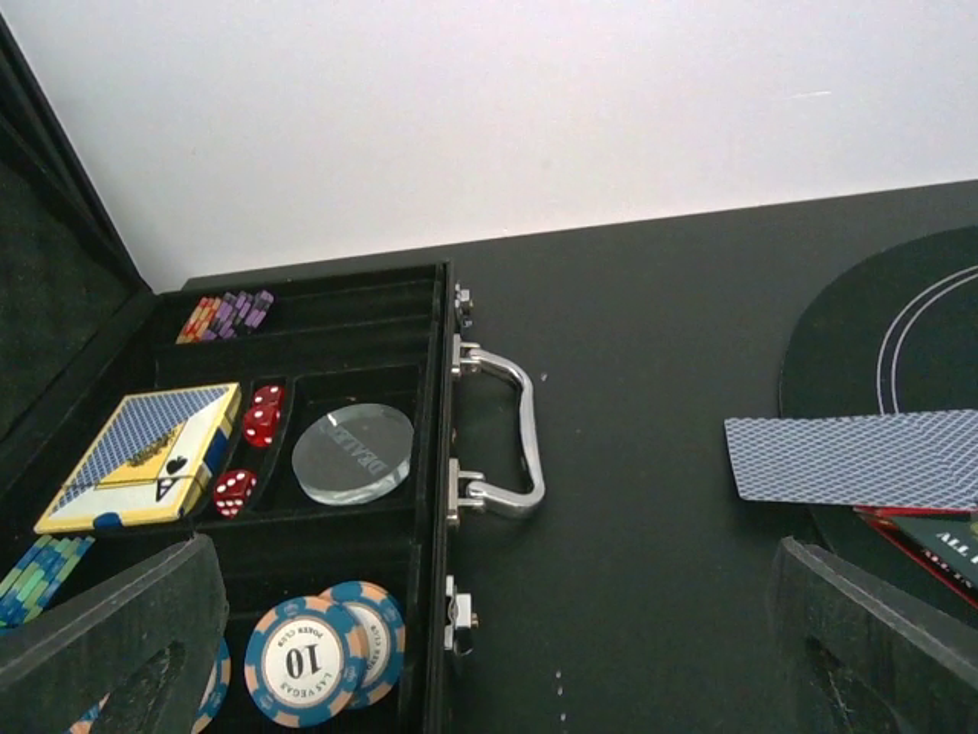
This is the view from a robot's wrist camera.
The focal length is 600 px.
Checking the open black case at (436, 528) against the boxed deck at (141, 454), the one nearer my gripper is the open black case.
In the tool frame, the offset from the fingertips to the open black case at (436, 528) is 2.3 cm left, 7.9 cm down and 10.5 cm forward.
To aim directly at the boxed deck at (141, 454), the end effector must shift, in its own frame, down.
